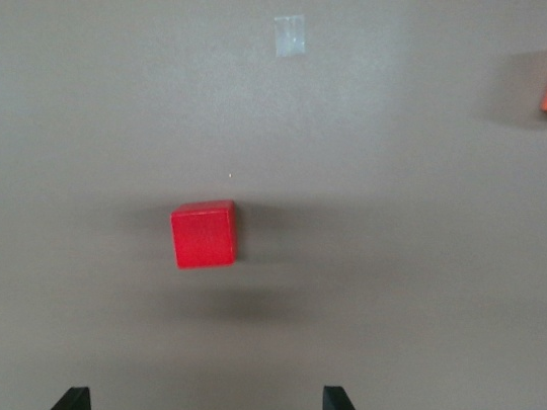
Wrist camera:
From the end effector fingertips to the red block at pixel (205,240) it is 6.9 in.
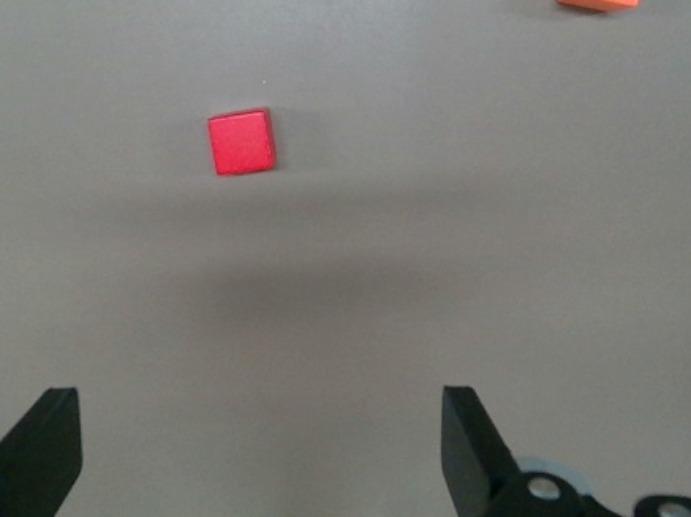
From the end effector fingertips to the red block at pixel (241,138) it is 14.3 in.
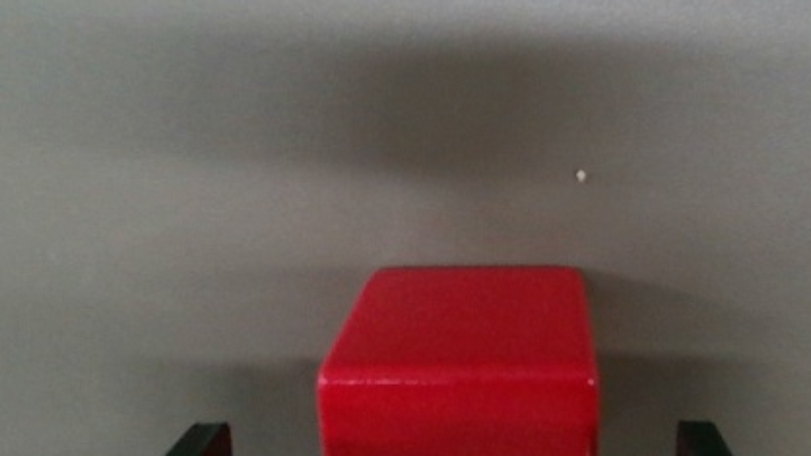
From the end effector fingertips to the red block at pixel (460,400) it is 1.5 in.
